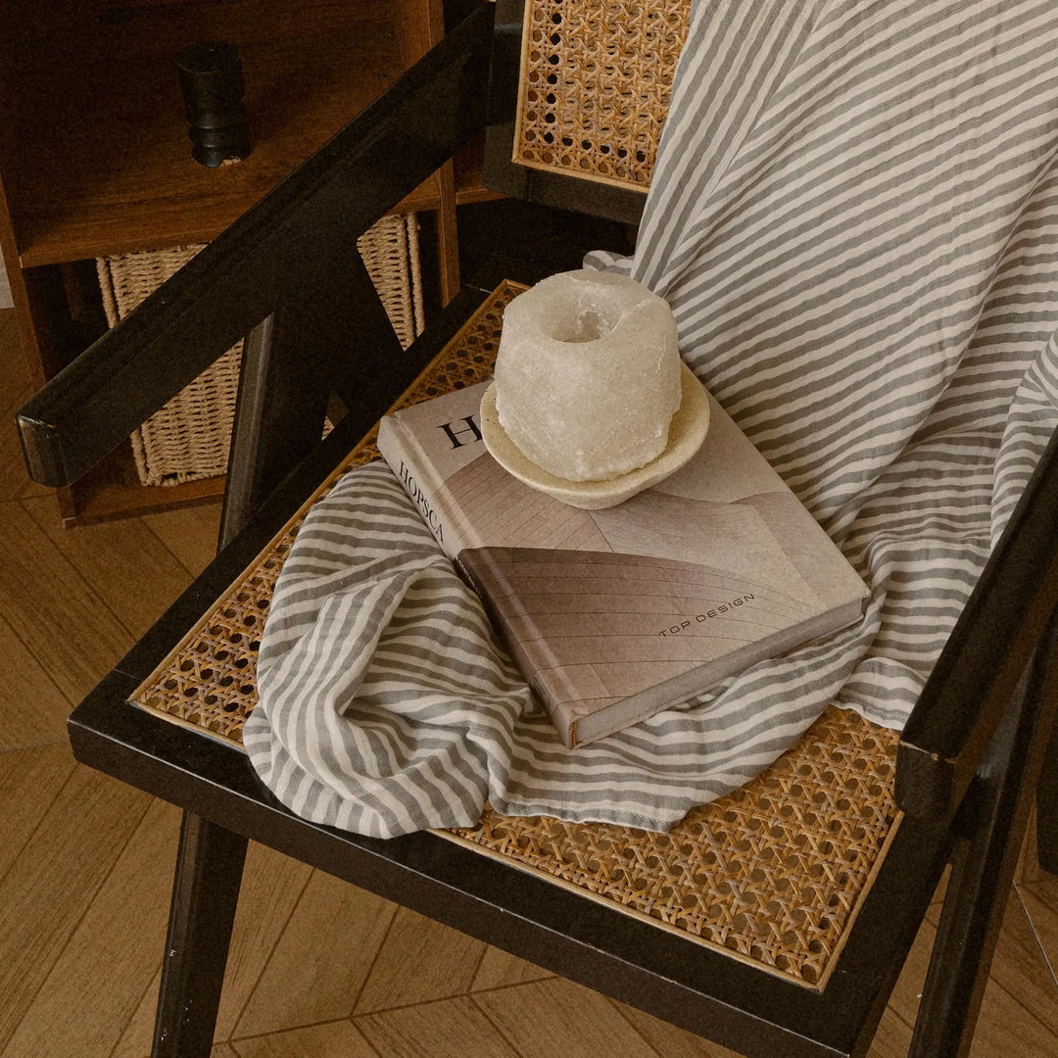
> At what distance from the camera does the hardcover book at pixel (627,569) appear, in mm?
About 1123 mm
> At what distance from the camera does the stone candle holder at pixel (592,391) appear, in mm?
About 1065 mm
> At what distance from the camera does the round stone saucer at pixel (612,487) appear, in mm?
About 1120 mm
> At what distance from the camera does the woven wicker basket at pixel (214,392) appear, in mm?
About 1721 mm
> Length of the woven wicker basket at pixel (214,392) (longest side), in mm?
About 307 mm
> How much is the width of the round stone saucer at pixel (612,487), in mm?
About 120 mm
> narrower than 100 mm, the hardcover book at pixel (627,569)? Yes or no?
No
